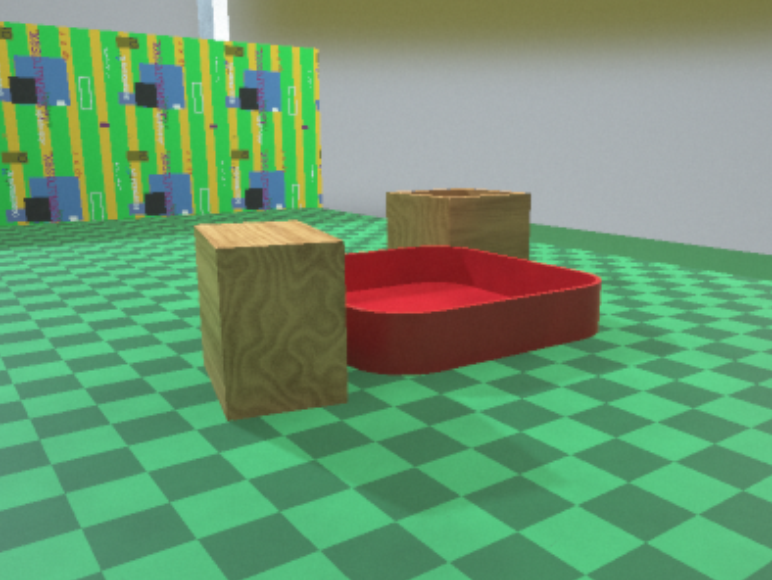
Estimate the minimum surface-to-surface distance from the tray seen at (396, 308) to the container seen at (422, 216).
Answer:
0.009 metres
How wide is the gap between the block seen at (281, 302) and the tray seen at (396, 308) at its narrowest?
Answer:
0.009 metres
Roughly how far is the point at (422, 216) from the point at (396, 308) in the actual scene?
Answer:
0.143 metres
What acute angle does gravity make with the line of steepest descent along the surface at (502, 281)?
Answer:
0 deg
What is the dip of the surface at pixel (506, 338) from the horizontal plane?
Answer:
90 deg
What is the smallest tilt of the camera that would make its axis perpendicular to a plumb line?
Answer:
12 deg
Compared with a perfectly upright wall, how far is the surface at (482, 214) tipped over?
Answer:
0 deg
